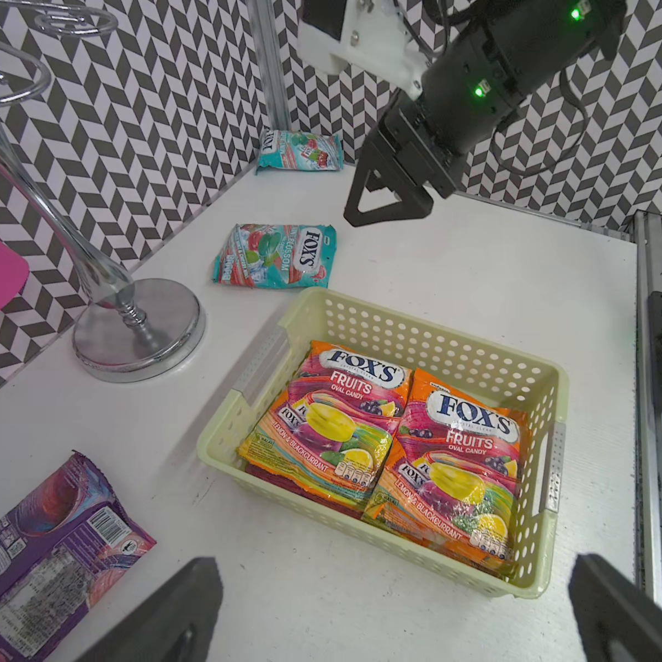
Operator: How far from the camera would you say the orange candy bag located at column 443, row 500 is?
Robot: Roughly 0.307m.
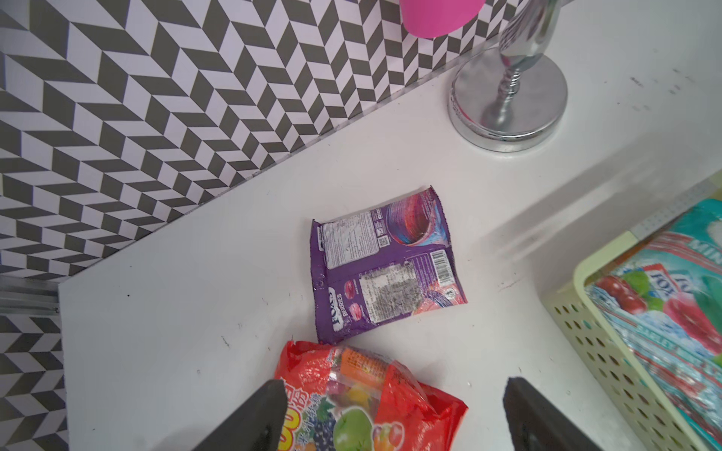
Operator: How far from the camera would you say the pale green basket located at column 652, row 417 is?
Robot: Roughly 0.186m.
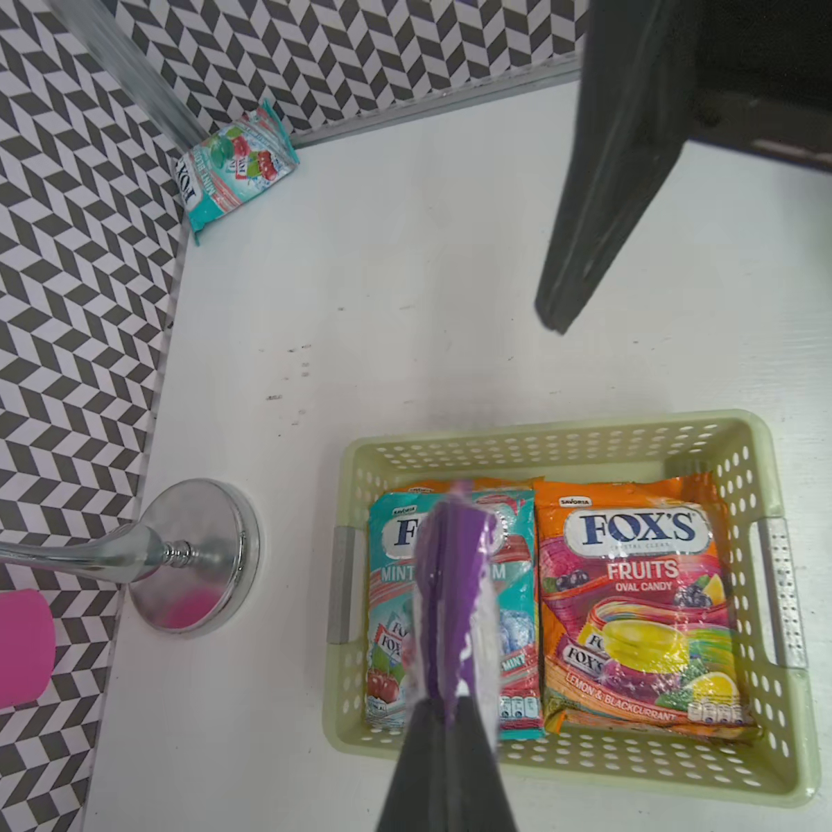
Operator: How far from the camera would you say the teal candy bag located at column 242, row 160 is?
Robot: Roughly 0.541m.
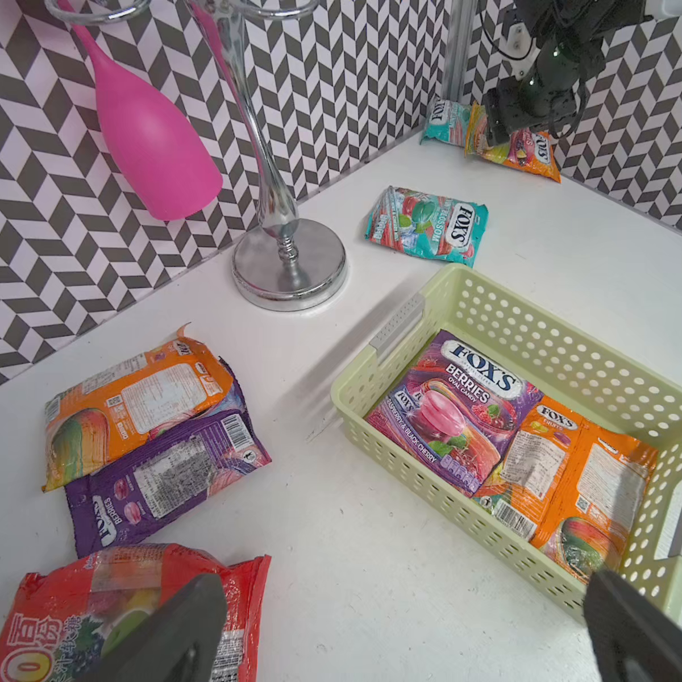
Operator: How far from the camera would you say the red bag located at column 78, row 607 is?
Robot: Roughly 0.263m.
